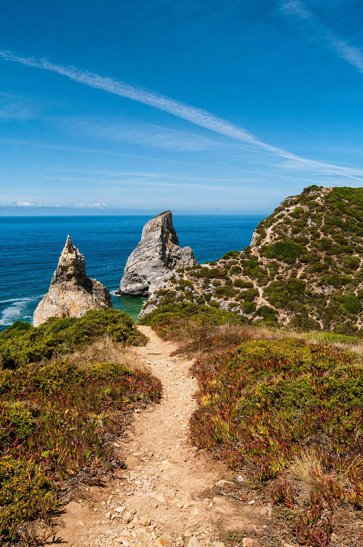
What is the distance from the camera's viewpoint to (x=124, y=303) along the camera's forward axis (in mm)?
60969

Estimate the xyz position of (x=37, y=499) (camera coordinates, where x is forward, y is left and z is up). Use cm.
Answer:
(418, 205, -321)

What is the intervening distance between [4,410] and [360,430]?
687 cm

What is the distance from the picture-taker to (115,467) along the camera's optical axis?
5.36 metres

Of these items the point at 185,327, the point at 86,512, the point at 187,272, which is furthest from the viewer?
the point at 187,272

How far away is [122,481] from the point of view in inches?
200

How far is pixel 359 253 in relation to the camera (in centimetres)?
4034

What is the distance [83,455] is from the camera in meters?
5.23

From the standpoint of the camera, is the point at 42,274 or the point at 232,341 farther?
the point at 42,274

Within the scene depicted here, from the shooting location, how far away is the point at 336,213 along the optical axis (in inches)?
1828

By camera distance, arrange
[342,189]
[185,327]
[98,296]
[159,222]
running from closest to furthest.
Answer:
[185,327], [98,296], [342,189], [159,222]

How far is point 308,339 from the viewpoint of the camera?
1215 centimetres

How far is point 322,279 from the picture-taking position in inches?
1468

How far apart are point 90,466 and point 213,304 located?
31.5 m

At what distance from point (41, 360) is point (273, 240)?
40.2 metres

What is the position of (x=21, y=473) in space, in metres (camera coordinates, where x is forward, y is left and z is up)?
(4.49, 2.45, -3.05)

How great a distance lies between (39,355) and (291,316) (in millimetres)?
28911

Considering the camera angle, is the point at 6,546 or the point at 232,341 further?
the point at 232,341

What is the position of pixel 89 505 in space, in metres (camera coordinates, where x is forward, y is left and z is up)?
(4.45, 1.39, -3.51)

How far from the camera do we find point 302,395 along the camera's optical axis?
6137mm

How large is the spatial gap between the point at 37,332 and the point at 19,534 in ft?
42.4

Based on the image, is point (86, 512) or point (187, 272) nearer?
point (86, 512)

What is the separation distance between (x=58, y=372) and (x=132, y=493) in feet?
15.1
